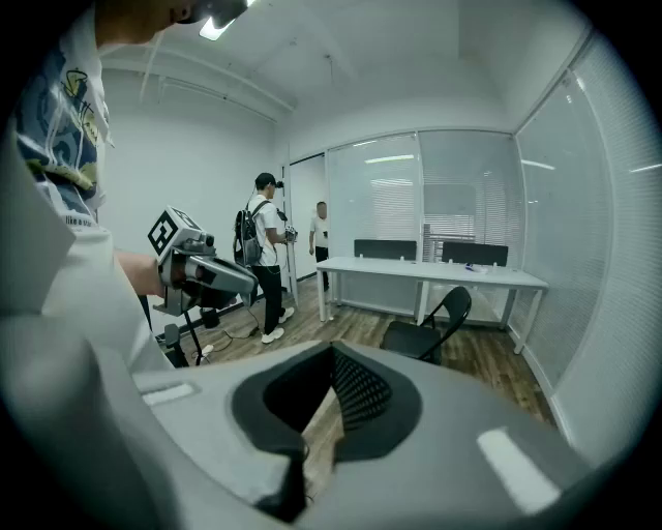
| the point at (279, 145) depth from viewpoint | 2.4 metres |
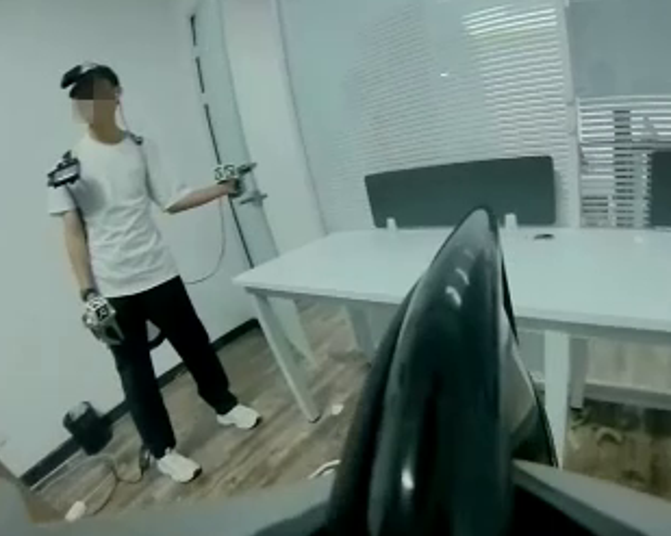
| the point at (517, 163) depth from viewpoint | 0.9 metres |
